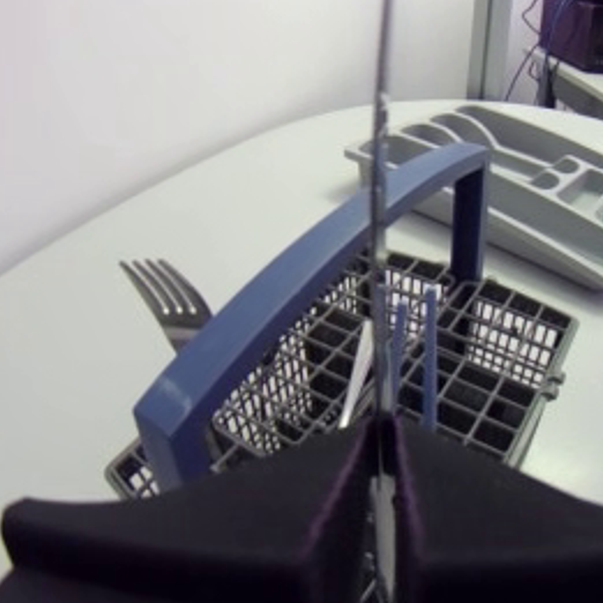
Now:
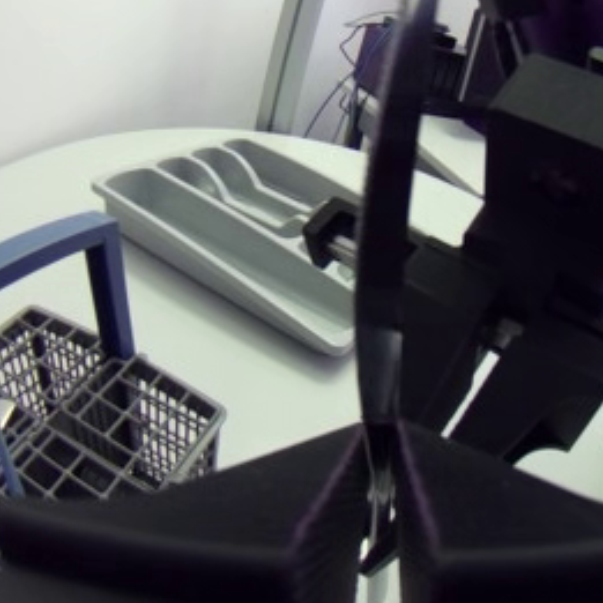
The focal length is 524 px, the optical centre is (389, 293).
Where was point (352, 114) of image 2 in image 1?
[543, 80]
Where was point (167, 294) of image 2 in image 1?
[433, 242]
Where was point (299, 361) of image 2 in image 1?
[575, 297]
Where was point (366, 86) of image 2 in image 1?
[556, 53]
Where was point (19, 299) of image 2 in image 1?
hidden
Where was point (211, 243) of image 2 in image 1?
hidden
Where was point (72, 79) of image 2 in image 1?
[289, 62]
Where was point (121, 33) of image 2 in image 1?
[327, 16]
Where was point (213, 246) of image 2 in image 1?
hidden
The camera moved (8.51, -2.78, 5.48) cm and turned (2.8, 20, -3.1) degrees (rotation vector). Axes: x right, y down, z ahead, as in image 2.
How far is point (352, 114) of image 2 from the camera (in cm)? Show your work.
Same point in image 1: (543, 80)
Lens distortion: too large to triangulate
Depth ≈ 147.0 cm
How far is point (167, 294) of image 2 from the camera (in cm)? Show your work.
Same point in image 1: (433, 242)
Lens distortion: too large to triangulate
Depth ≈ 49.5 cm
